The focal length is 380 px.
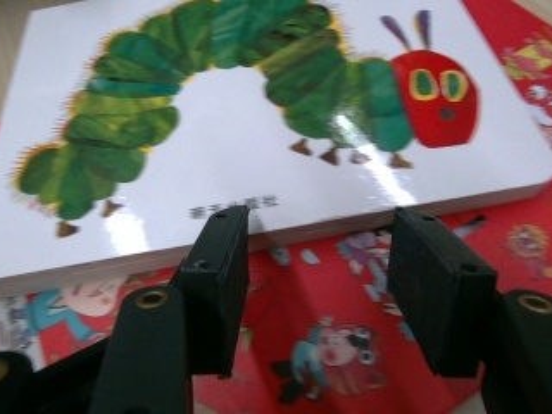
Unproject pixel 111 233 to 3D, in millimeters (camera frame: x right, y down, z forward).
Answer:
(-41, 7, 95)

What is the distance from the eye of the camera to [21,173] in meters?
0.11

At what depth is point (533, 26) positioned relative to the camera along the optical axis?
149 mm

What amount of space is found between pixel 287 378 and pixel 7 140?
111 millimetres

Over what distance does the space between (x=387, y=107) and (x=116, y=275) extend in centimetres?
9.1

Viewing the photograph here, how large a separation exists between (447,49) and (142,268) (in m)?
0.12

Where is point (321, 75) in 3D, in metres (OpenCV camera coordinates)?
(0.015, -0.042, 0.118)

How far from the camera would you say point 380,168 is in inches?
3.81

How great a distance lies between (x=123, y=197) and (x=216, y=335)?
50 mm

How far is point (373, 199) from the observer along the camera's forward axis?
9.3 centimetres

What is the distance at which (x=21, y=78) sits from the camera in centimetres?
14.0

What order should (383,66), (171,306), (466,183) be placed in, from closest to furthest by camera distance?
(171,306) < (466,183) < (383,66)

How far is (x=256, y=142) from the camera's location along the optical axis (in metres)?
0.10

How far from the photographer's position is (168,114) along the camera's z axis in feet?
0.37

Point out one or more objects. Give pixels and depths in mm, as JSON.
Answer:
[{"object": "red book", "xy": [349, 344], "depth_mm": 103}]

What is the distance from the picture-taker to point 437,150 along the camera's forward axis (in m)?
0.10

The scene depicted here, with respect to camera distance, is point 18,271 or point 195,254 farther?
point 18,271

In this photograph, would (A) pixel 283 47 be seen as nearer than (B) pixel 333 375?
No
